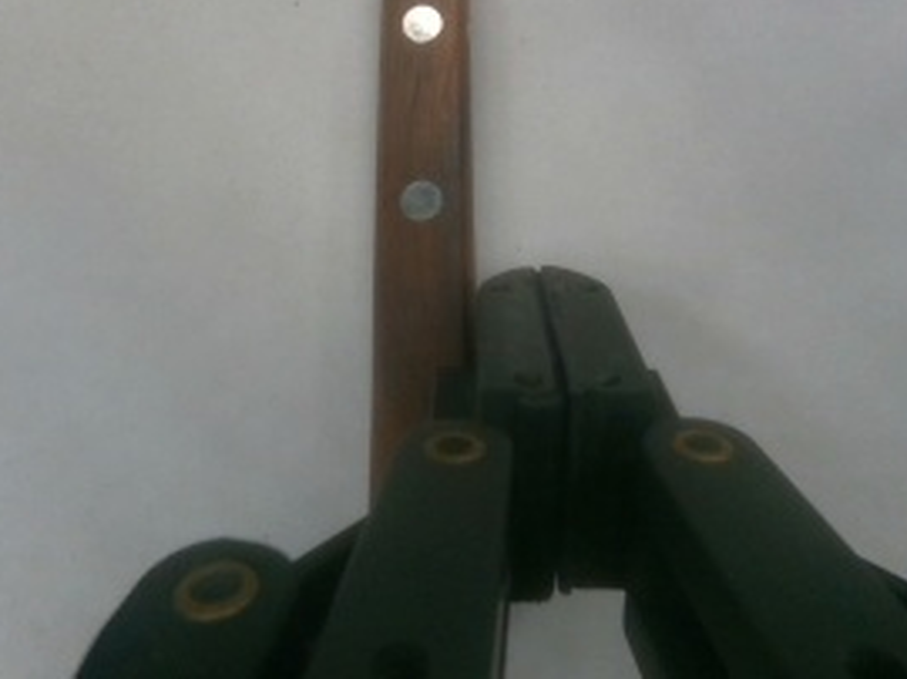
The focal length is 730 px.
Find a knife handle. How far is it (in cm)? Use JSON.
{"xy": [421, 166], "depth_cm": 10.3}
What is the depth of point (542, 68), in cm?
11.8
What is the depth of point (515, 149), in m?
0.12
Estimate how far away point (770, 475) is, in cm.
6.5
